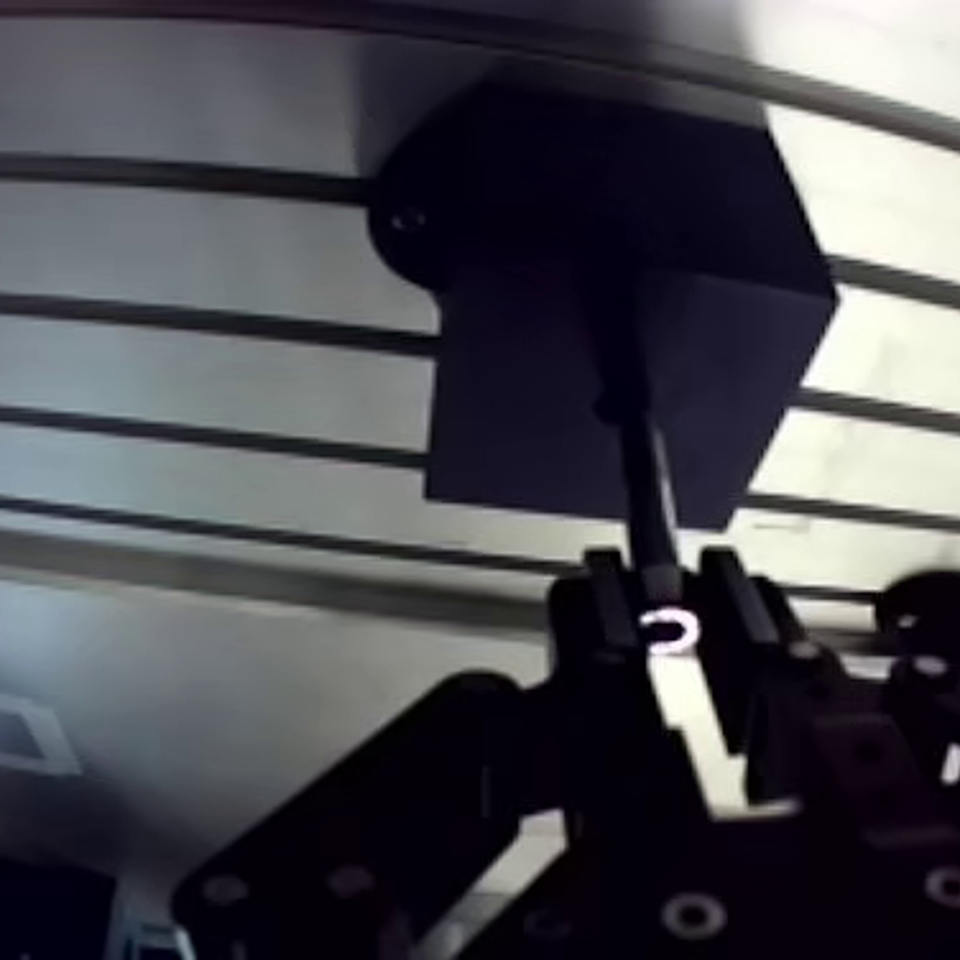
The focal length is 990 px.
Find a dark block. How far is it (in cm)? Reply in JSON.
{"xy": [534, 254], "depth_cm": 17.7}
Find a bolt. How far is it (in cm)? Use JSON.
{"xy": [644, 499], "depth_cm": 18.4}
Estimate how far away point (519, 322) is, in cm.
18.8
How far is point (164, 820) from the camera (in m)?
0.55
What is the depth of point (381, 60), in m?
0.21
